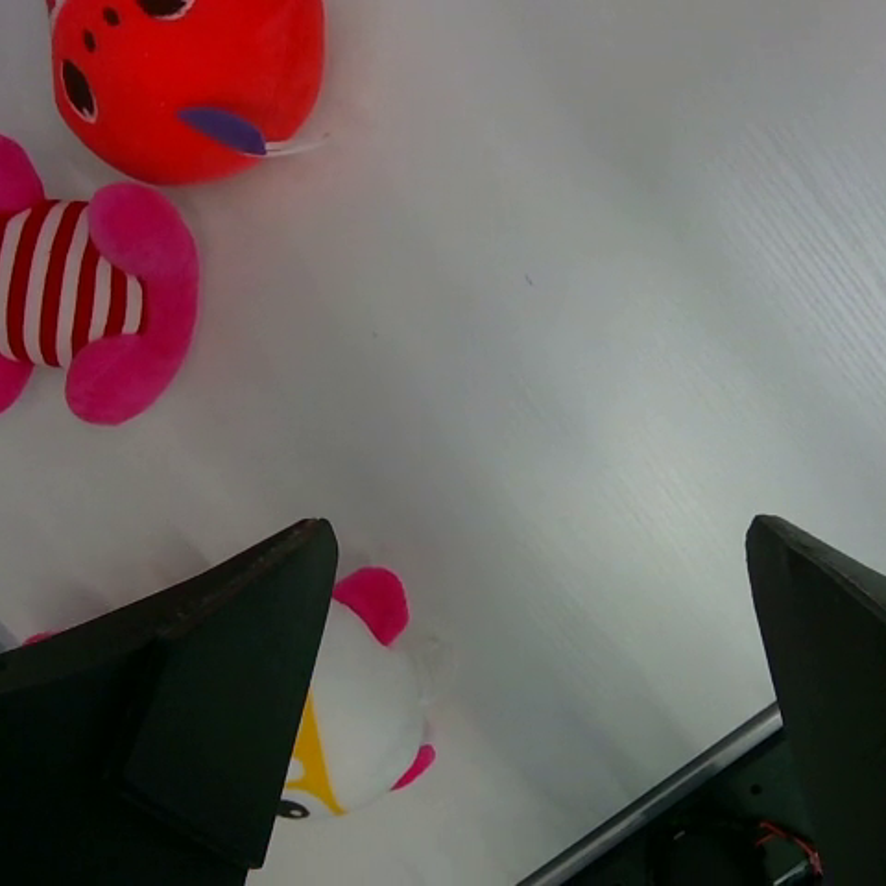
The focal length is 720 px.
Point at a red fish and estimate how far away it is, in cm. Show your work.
Pixel: (178, 91)
Opposite edges: (56, 92), (318, 92)
Apparent size = 318 - 56 = 262 px
Physical size ≈ 10.5 cm
Distance from the camera = focal length * physical size / apparent size = 720 * 10.5 / 262 = 28.9 cm
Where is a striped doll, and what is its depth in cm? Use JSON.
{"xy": [78, 287], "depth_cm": 31.7}
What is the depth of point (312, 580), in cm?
13.6
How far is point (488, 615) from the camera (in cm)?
40.1
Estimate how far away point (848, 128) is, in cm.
36.6
